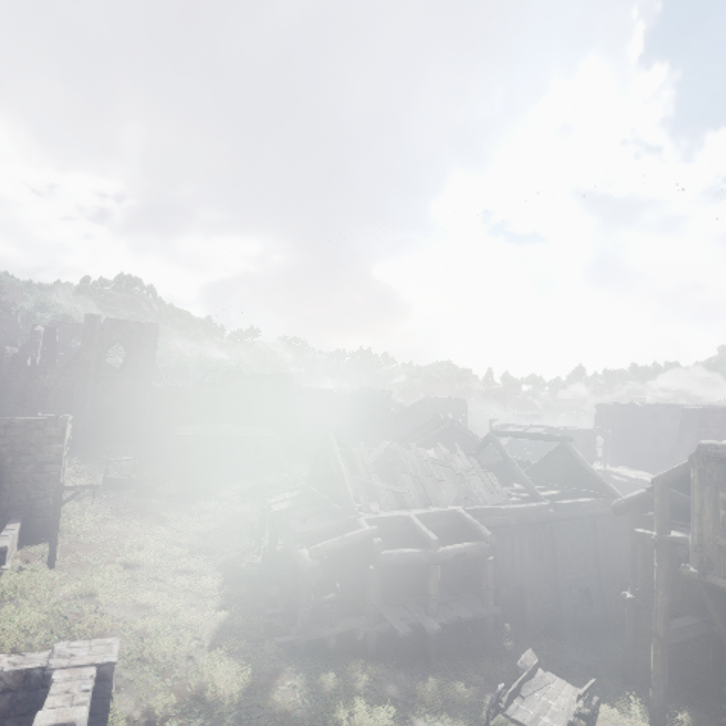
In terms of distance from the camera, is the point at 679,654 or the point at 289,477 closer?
the point at 679,654

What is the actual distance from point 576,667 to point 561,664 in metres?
0.54

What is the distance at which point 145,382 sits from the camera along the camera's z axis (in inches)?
1768

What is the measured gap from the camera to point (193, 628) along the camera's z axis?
52.3 feet

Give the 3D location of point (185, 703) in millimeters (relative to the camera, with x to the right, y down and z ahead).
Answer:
(-4539, 8836, 12891)

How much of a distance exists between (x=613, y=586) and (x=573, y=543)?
296cm

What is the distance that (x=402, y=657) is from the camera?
54.0 ft

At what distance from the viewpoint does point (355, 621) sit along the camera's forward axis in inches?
658

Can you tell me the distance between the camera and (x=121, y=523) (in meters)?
27.6

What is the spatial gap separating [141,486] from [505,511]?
2396 centimetres

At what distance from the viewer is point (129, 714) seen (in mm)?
12345

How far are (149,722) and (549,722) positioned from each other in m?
10.2

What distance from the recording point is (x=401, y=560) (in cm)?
1729

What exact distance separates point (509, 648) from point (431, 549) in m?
5.56

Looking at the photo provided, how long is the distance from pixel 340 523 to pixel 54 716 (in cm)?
1161

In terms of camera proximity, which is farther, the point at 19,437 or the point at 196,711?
the point at 19,437

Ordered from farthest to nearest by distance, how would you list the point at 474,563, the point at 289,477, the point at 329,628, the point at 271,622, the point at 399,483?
the point at 289,477 > the point at 399,483 > the point at 474,563 > the point at 271,622 > the point at 329,628

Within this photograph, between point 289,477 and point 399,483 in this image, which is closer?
point 399,483

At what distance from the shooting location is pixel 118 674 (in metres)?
13.6

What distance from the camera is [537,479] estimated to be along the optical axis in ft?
98.3

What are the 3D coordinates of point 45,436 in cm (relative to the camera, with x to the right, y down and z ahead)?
(-1510, 357, 2393)

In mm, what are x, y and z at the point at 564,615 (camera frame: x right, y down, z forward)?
(8825, 11032, 21088)

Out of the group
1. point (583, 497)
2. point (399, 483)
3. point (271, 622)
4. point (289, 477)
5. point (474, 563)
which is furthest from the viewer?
point (289, 477)
